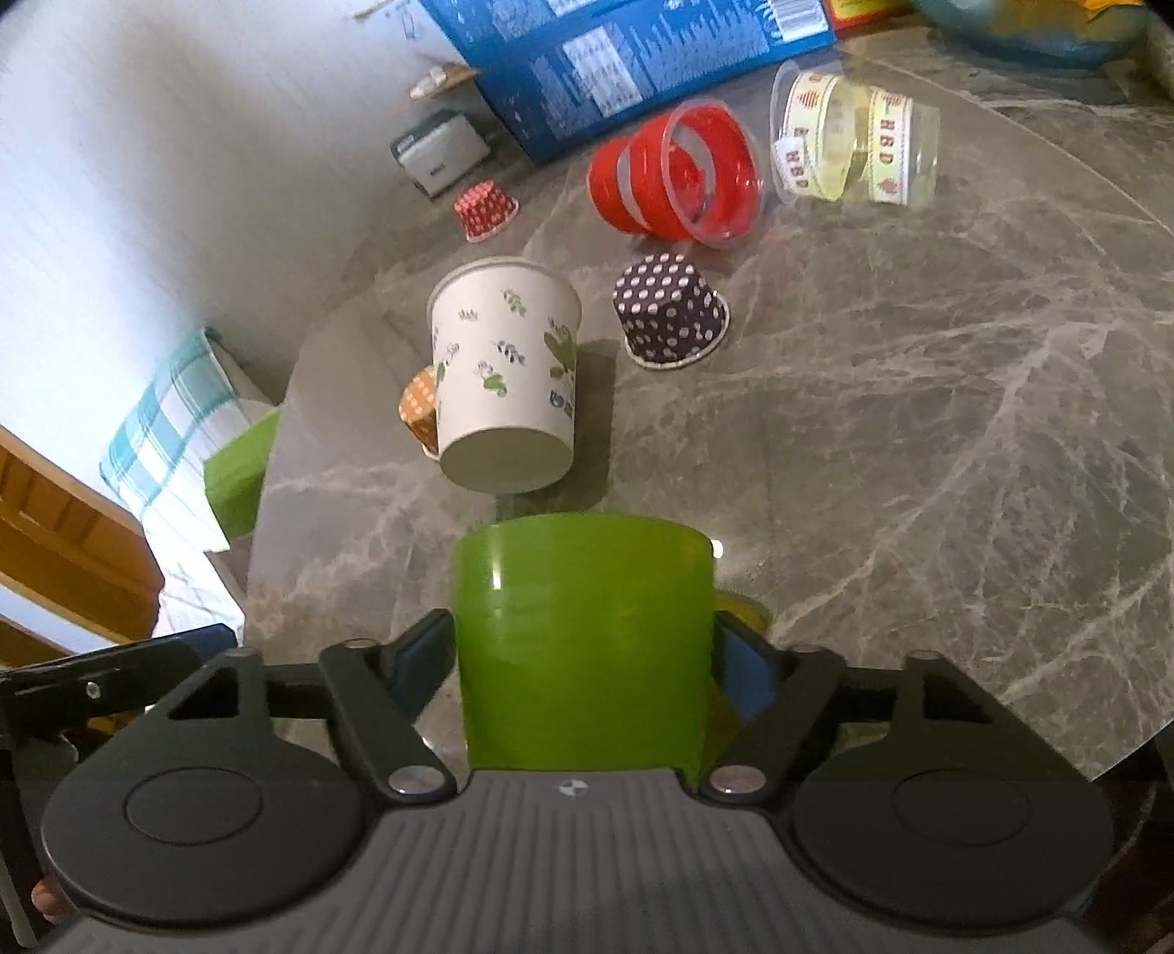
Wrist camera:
Tell me how long the white paper cup seen at 503,319 is, end to end. Answer in cm. Round it.
around 10 centimeters
How long would a straight line from the dark dotted paper cup seen at 674,319 to the white paper cup seen at 503,319 be (cm)? Round it.
around 7 centimeters
Can I get the width of the white paper cup seen at 503,319 (cm)? Round it.
around 6 centimeters
Which of the dark dotted paper cup seen at 674,319 and the green cup seen at 585,617 is at the front, depth-wise?
the green cup
